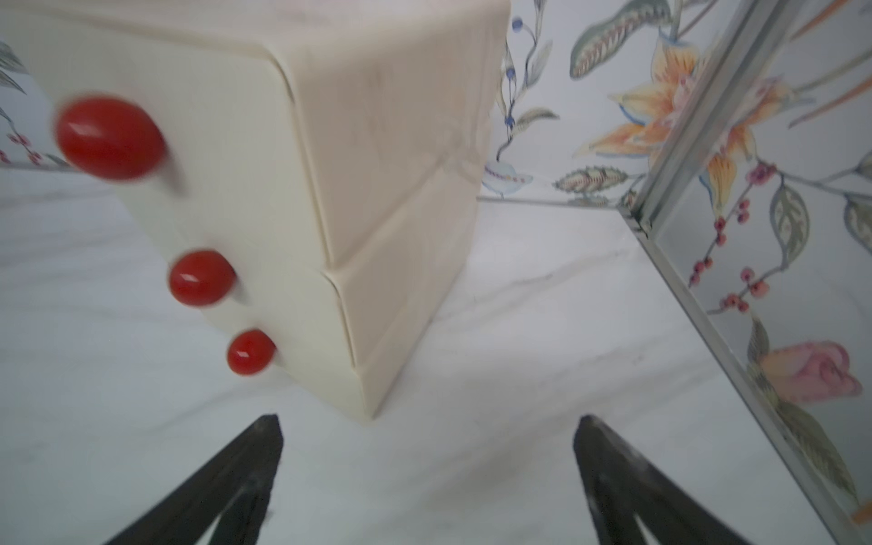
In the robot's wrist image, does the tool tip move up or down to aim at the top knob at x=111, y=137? up
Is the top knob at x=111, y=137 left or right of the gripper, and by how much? 11.7 centimetres left
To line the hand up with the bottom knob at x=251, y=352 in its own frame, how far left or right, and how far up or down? 12.0 centimetres left, then 5.7 centimetres down
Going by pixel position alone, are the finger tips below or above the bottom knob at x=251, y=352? below
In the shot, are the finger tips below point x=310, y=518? no
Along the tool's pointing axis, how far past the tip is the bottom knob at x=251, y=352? ~9.6 centimetres
